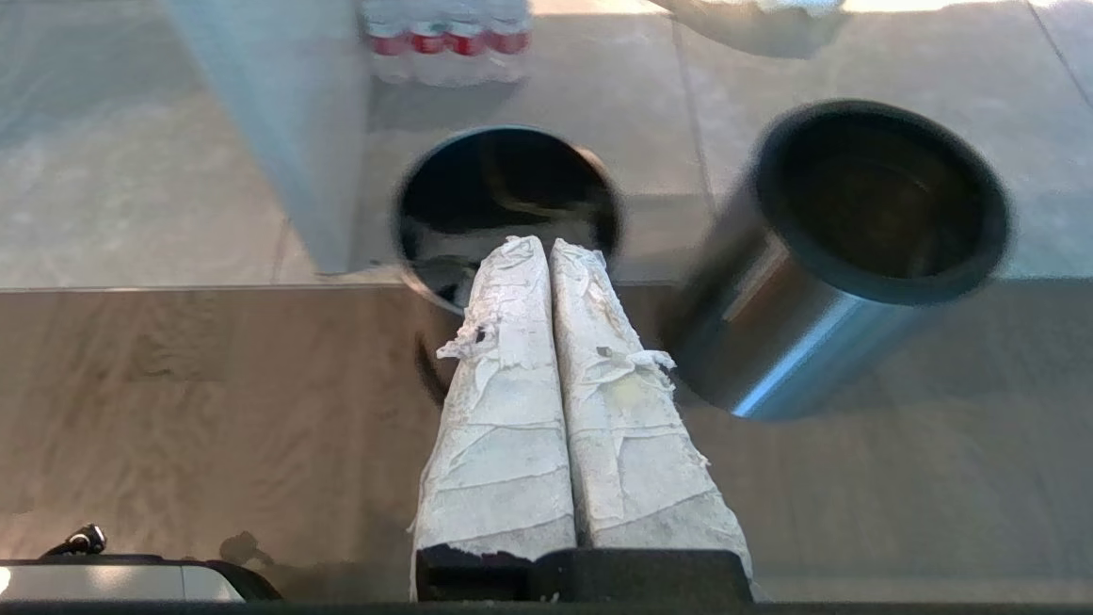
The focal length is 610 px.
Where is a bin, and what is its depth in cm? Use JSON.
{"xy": [860, 234], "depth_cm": 60.0}
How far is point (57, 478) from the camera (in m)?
0.719
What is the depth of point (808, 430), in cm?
72.9
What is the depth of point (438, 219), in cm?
58.8
